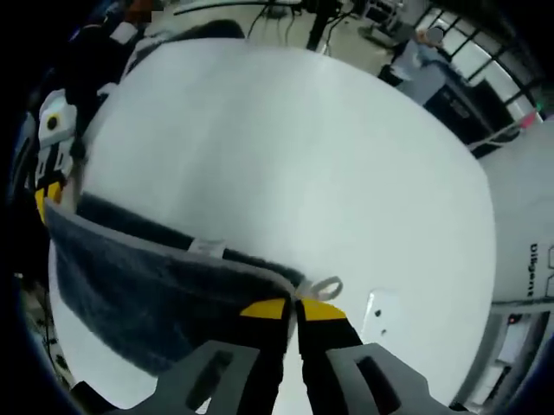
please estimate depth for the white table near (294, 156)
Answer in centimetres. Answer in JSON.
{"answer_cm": 20.9}
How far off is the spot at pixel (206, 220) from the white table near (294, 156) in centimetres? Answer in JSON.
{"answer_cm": 12.3}
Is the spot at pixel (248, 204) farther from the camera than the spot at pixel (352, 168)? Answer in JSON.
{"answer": false}
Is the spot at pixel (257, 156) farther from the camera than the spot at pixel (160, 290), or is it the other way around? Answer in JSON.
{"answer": "spot at pixel (257, 156)"}
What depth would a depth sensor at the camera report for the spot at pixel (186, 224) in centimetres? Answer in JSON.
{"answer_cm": 16.9}
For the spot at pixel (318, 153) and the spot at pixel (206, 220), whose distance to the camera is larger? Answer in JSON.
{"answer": "spot at pixel (318, 153)"}
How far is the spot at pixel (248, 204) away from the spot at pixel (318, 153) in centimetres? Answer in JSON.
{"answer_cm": 10.7}
